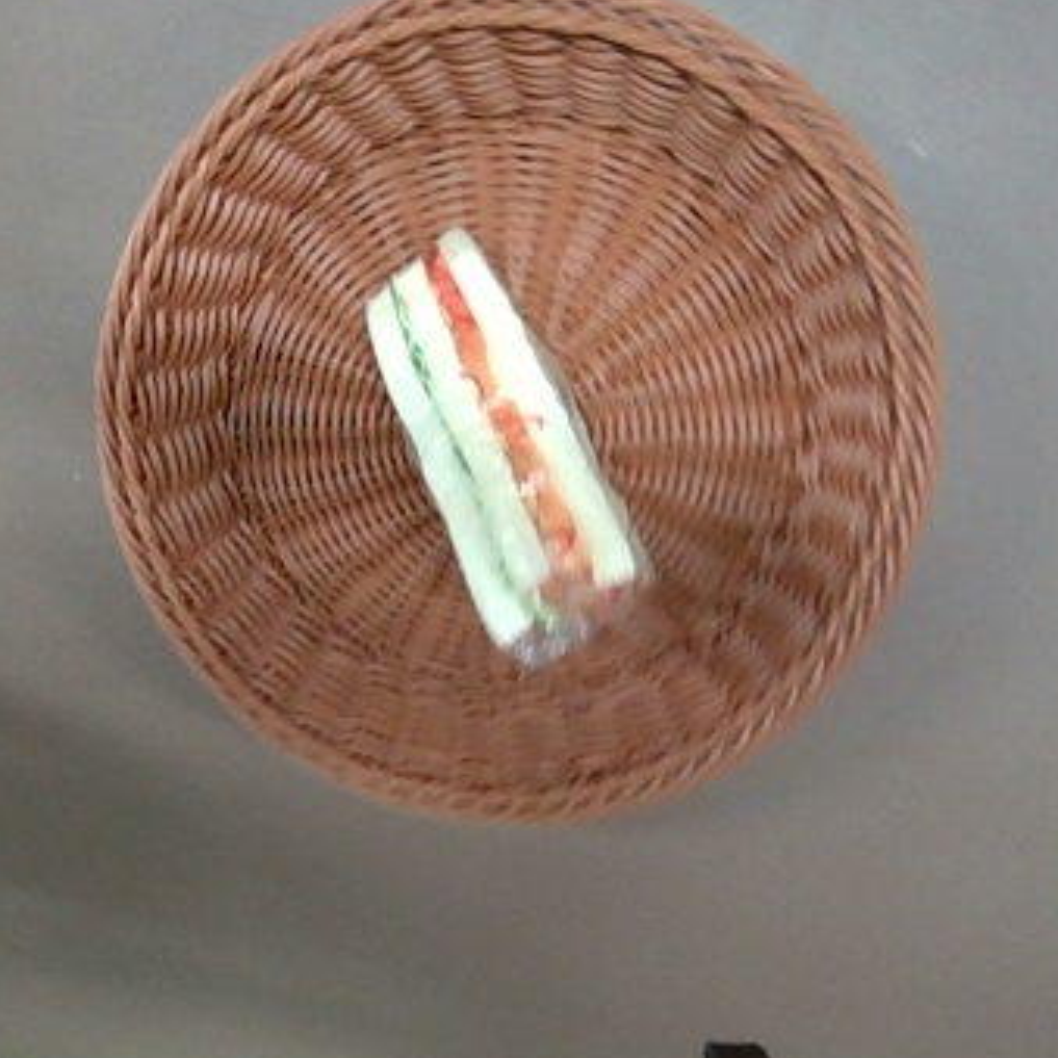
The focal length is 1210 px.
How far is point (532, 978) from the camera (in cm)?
56.3
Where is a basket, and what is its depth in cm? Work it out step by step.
Position in the image: (781, 376)
Endpoints: (101, 397), (937, 397)
Apparent size = 937 - 101 = 836 px
True size ≈ 28.9 cm
Depth = focal length * true size / apparent size = 1210 * 28.9 / 836 = 41.8 cm
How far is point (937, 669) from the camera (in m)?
0.491
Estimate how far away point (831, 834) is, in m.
0.522
